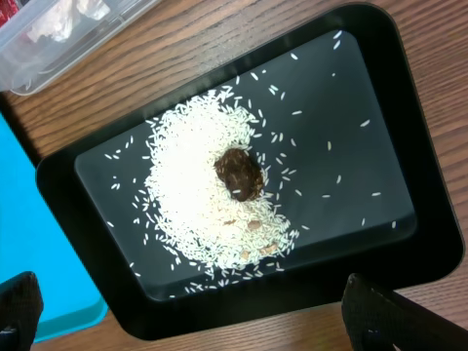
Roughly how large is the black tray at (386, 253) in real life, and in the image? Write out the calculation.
Physical span: about 27.0 cm
Edge pixels: (71, 242), (427, 131)
Apparent span = sqrt((427 - 71)^2 + (242 - 131)^2) = 373 px
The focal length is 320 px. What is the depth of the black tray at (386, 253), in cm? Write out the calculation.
Depth = focal length * physical span / apparent span = 320 * 27.0 / 373 = 23.2 cm
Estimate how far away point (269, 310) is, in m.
0.259
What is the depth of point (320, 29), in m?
0.205
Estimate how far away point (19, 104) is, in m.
0.285
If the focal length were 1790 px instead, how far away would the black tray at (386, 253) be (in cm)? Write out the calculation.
Depth = focal length * physical span / apparent span = 1790 * 27.0 / 373 = 129.6 cm
